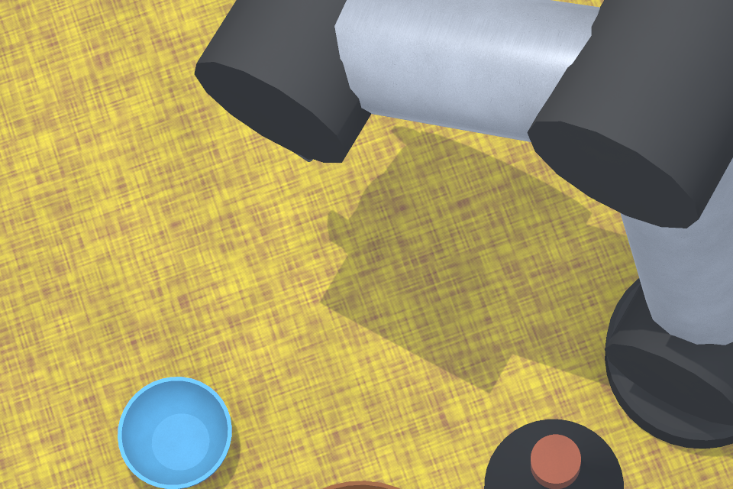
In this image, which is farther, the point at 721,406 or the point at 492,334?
the point at 492,334

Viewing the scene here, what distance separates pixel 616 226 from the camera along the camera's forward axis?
5.537 ft

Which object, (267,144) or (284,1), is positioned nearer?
(284,1)

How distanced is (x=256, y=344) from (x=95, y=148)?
0.684 feet

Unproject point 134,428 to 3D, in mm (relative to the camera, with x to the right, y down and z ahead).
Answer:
(-173, 137, 1645)

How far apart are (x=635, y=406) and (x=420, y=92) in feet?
1.407

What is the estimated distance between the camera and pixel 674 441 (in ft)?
5.304

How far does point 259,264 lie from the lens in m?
1.697

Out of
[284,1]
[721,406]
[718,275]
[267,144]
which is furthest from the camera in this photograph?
[267,144]

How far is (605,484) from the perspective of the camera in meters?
1.366

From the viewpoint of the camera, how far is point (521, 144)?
171.4cm

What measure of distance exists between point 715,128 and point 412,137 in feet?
1.810

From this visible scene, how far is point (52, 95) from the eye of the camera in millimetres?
1753

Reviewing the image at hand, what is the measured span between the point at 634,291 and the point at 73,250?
0.433 metres

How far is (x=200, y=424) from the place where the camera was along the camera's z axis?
5.432ft

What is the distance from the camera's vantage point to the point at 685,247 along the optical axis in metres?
1.336

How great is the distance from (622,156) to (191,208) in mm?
596

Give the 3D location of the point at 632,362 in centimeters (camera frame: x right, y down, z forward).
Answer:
(18.5, 8.2, 153.2)

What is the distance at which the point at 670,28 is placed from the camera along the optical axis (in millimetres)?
1191

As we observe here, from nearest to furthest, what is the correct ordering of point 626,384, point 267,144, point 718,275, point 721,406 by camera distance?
point 718,275 < point 721,406 < point 626,384 < point 267,144

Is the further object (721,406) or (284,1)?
(721,406)

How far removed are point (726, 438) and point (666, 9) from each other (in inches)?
19.51

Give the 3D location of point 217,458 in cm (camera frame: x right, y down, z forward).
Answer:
(-11.0, 15.8, 163.4)
